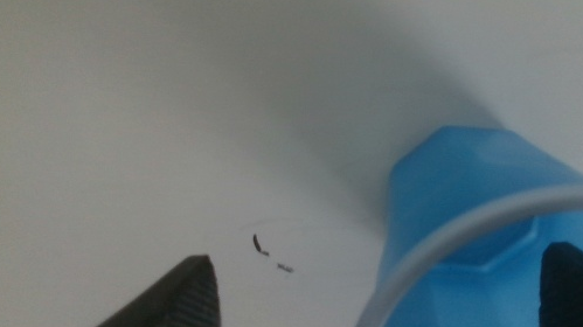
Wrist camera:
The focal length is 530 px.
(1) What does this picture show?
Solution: A blue plastic object with a pale curved strip across it is on the right of a plain whitish surface with small dark marks, and dark gripper tips show at the lower edges.
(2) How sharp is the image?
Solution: Somewhat blurry and soft.
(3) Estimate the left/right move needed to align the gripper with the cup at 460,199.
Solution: 2.4 centimeters to the right
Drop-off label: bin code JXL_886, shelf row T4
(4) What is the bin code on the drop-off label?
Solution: The bin code is JXL_886.
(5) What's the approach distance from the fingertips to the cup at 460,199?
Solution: 4.4 centimeters
